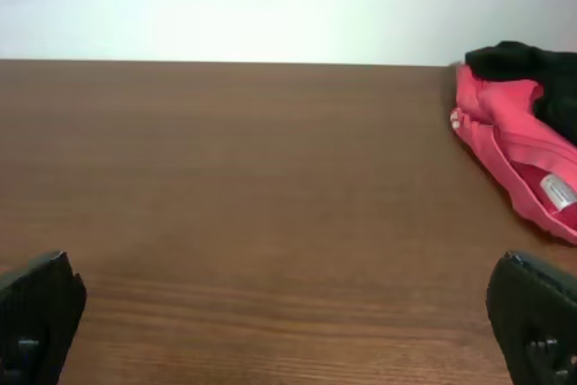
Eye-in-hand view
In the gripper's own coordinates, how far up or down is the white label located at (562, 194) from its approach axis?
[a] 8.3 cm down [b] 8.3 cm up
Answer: a
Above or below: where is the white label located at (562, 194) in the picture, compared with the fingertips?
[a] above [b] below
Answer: a
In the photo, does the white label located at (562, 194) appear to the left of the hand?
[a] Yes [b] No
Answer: b
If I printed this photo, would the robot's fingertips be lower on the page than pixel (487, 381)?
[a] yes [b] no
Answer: b
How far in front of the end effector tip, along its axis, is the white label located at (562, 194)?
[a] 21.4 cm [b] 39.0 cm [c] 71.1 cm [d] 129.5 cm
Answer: a
